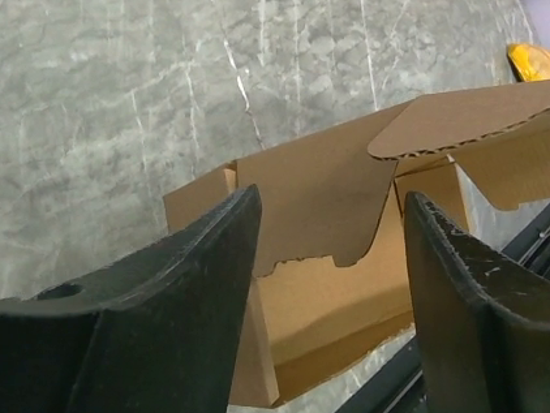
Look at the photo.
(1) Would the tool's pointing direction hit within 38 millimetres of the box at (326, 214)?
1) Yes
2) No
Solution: 1
